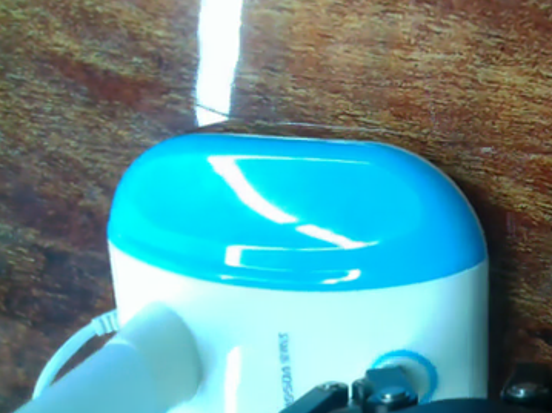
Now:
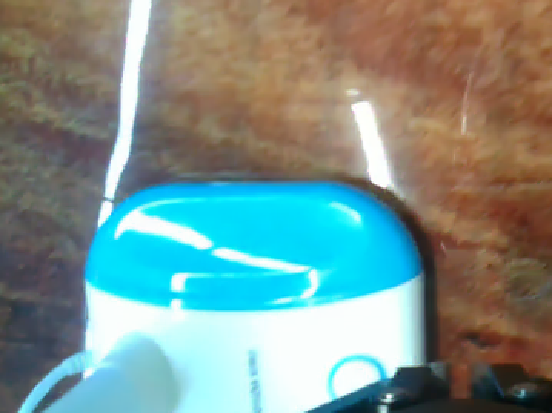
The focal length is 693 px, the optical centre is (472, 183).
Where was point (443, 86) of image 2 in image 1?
[523, 27]
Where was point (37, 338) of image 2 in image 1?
[71, 290]
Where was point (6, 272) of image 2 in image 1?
[37, 218]
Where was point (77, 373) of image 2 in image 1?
[106, 334]
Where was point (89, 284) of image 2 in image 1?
[112, 243]
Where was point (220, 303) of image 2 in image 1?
[249, 279]
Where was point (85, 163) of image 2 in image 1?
[109, 104]
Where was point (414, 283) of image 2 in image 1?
[476, 270]
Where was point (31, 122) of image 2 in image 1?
[51, 53]
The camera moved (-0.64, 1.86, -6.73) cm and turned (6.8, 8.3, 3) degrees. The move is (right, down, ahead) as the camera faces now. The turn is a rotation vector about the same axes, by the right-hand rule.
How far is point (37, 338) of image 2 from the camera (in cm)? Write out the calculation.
In image 1: (71, 290)
Lens distortion: small
Without the rotation = (71, 290) rotated by (-6.8, -8.3, -3) degrees = (-82, 419)
Shift in x = -82 - 37 = -119 px
Pixels from centre = -82 - 472 = -554 px
Depth = (focal length * move right - pixels from centre * move ahead) / shift = (693 * (-0.64) - (-554) * (-6.73)) / (-119) = (-443.52 - 3728.42) / (-119) = -4171.94 / (-119) = 35.1 cm
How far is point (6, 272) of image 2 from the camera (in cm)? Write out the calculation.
In image 1: (37, 218)
Lens distortion: small
Without the rotation = (37, 218) rotated by (-6.8, -8.3, -3) degrees = (-122, 339)
Shift in x = -122 - 6 = -128 px
Pixels from centre = -122 - 472 = -594 px
Depth = (focal length * move right - pixels from centre * move ahead) / shift = (693 * (-0.64) - (-594) * (-6.73)) / (-128) = (-443.52 - 3997.62) / (-128) = -4441.14 / (-128) = 34.7 cm
